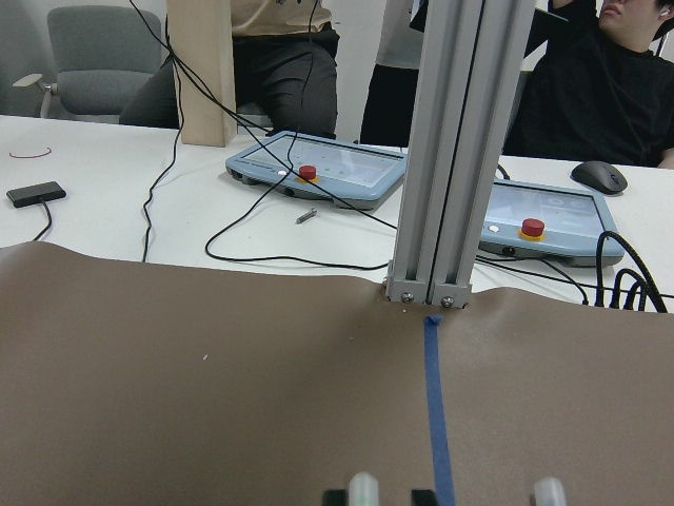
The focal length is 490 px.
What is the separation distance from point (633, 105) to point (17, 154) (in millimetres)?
1496

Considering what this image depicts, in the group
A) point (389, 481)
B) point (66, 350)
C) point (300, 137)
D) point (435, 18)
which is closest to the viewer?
point (389, 481)

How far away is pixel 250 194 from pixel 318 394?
1.832 ft

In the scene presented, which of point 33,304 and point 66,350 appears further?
point 33,304

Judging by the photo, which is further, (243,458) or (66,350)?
(66,350)

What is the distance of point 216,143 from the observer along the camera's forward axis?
101.4cm

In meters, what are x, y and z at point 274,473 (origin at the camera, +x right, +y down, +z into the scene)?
(-0.035, 0.125, 0.272)

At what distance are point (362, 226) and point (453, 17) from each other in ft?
1.526

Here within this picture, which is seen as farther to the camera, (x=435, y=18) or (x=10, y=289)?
(x=10, y=289)

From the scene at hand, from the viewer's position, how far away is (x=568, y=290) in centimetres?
63.2

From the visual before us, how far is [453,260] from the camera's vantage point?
0.382 metres

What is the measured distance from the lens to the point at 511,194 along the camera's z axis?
2.643 ft

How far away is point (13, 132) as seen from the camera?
3.376 feet

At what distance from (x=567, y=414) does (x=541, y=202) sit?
1.737 ft

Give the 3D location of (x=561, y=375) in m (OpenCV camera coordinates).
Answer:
(0.162, 0.090, 0.350)

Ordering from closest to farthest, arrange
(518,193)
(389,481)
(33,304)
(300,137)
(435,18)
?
1. (389,481)
2. (435,18)
3. (33,304)
4. (518,193)
5. (300,137)

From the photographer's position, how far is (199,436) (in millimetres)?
290

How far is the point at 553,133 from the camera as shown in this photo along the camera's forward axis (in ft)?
4.623

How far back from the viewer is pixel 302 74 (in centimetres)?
125.4

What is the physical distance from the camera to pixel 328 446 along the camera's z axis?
289mm

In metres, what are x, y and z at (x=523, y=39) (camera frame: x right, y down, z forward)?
(0.116, -0.131, 0.300)

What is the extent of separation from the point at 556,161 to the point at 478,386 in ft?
2.807

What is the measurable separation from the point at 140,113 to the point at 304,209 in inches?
24.40
